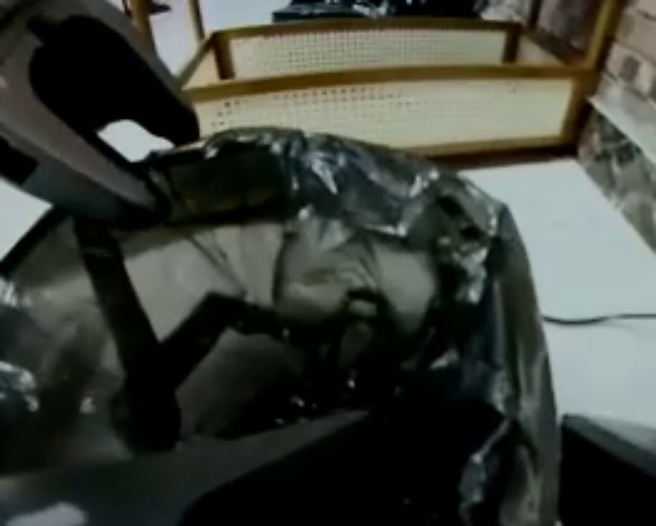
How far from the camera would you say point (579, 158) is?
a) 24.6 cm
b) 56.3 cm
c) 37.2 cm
b) 56.3 cm
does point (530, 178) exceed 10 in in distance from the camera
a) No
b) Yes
b) Yes
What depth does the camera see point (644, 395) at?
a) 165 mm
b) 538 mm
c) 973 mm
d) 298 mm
d) 298 mm
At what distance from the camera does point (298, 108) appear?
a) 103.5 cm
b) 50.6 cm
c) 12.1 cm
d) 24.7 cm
b) 50.6 cm
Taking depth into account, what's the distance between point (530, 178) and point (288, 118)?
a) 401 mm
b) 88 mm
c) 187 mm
a) 401 mm
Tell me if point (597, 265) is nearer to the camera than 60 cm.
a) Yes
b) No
a) Yes
